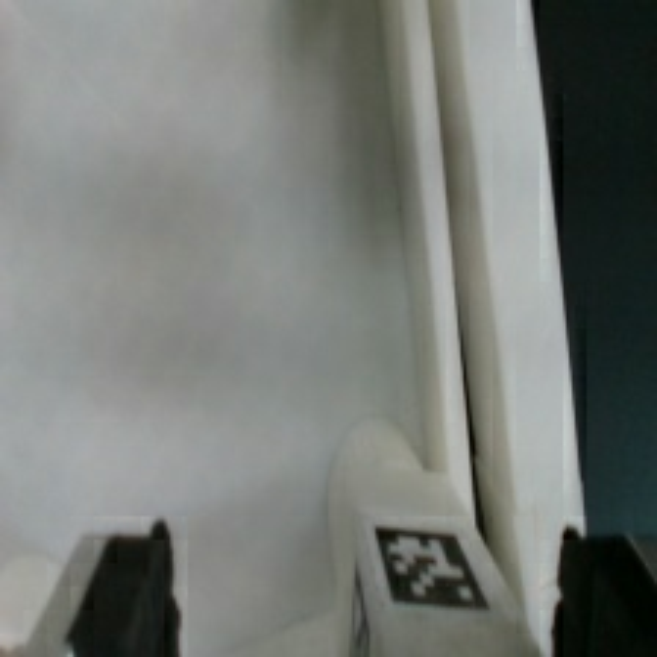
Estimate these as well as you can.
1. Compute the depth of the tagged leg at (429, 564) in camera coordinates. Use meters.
0.105
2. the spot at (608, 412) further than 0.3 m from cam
no
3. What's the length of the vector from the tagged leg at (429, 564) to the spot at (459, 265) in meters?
0.054
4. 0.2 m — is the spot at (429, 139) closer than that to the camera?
yes
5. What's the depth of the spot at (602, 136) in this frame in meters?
0.158
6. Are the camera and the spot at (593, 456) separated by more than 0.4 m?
no
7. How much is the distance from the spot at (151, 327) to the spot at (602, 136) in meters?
0.155
